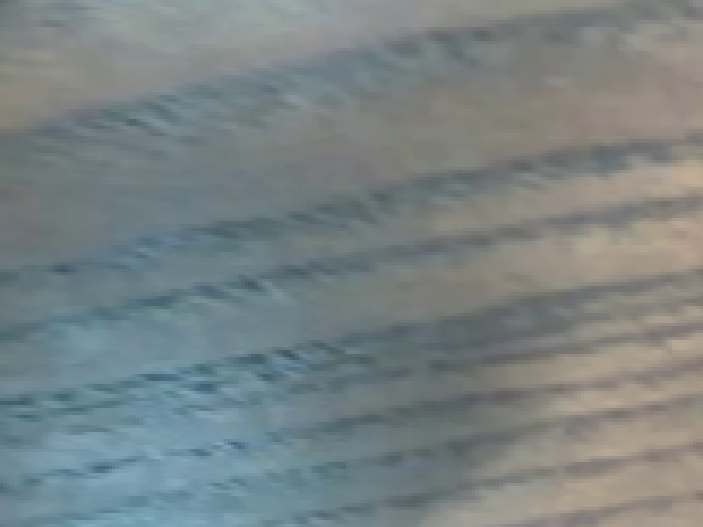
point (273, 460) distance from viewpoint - 122 millimetres
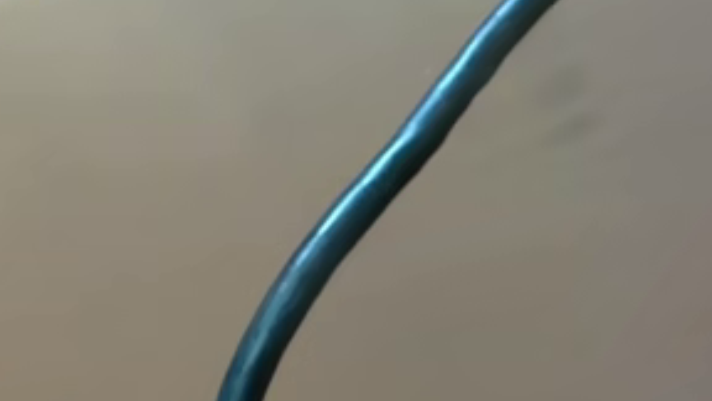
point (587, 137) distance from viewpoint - 456 millimetres
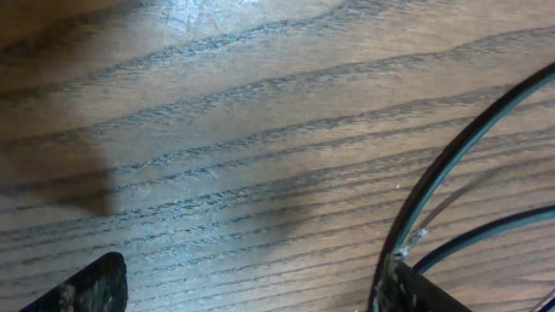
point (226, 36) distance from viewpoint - 94 millimetres
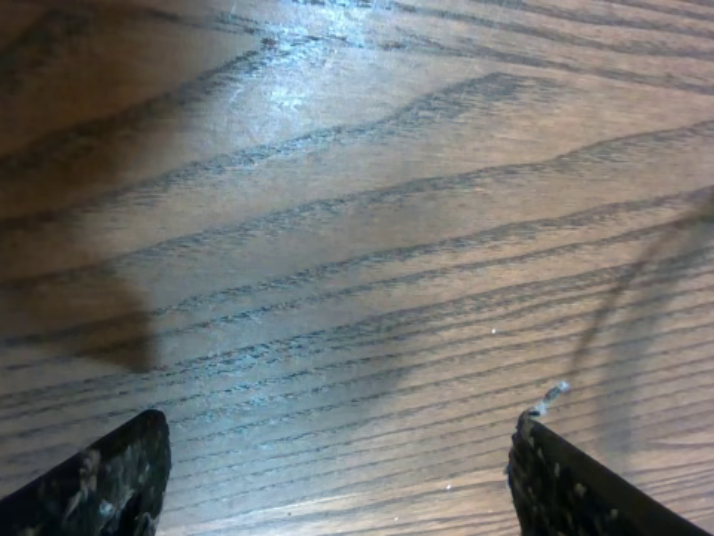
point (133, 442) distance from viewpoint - 78 millimetres
